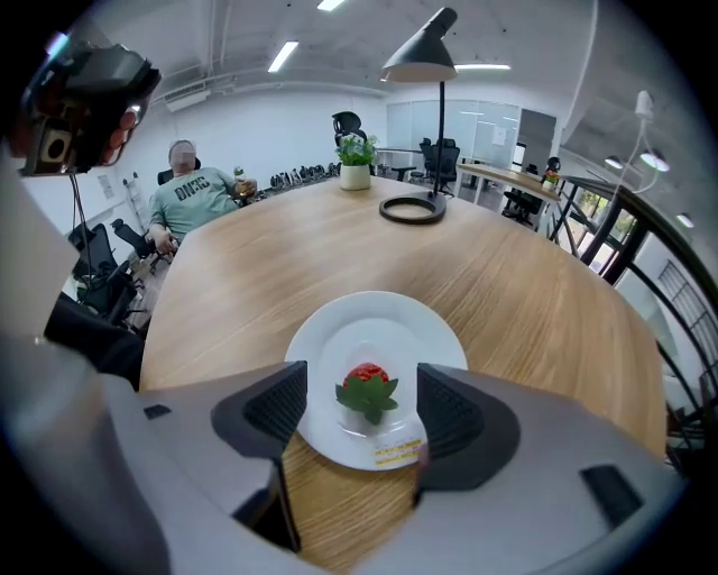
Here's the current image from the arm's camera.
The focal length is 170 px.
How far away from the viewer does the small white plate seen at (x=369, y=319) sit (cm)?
16.0
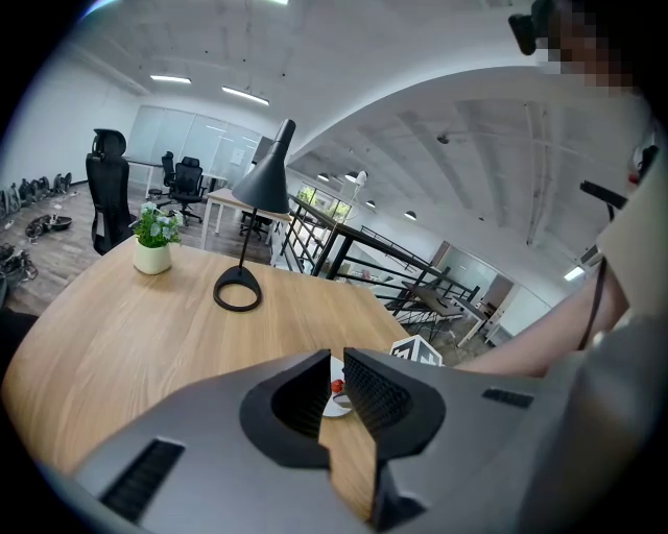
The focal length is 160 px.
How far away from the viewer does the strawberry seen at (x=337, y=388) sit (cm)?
29.1
